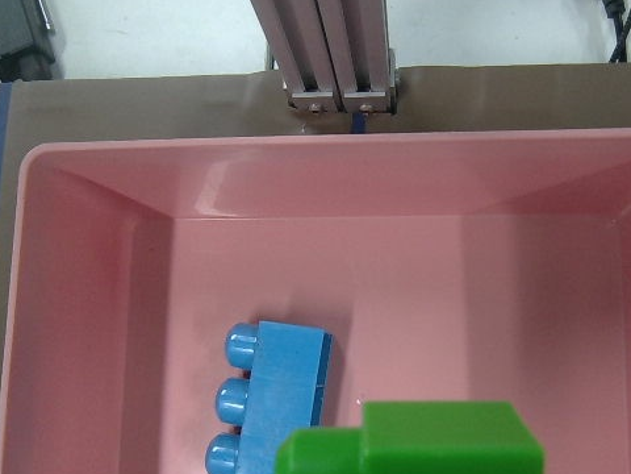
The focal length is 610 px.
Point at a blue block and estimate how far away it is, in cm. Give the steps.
Pixel: (276, 402)
Opposite edges: (215, 400), (320, 418)
Size in pixels = sqrt((320 - 215)^2 + (418 - 400)^2) = 107 px
True size: about 6.0 cm
Distance from the camera = focal length * true size / size in pixels = 610 * 6.0 / 107 = 34.2 cm
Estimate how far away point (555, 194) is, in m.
0.335
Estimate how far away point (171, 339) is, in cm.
38.2
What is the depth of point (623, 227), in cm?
35.6
